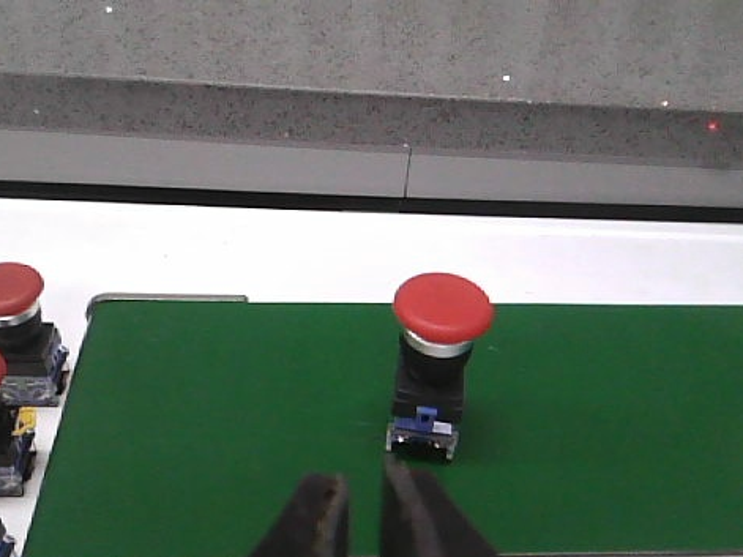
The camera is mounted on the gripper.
### the red button @ (x=440, y=306), width
[inches]
1.5 in

